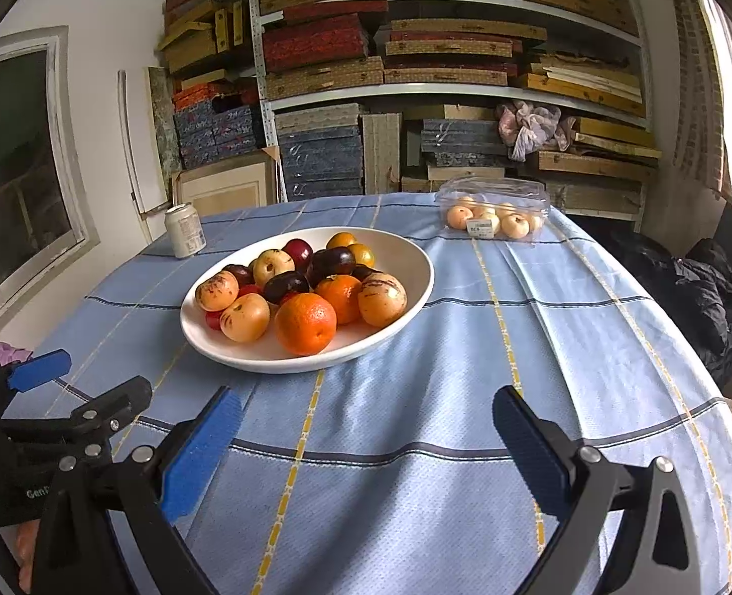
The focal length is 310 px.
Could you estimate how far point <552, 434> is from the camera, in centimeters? 7 cm.
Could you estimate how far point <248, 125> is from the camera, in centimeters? 130 cm.
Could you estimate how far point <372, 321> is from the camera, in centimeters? 25 cm.
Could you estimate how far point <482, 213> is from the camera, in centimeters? 44 cm.
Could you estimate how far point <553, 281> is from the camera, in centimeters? 31 cm.
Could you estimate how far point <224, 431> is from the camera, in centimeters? 8 cm.
